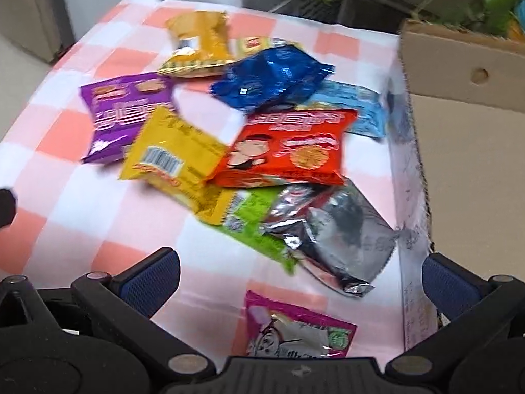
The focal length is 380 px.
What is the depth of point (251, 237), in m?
0.254
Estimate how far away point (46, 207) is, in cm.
25.1
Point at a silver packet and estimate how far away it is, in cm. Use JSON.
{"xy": [332, 230], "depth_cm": 23.2}
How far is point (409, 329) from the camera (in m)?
0.220
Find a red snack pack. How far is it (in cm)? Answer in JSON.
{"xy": [287, 146], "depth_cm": 26.7}
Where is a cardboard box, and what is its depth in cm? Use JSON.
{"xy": [503, 181], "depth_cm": 30.3}
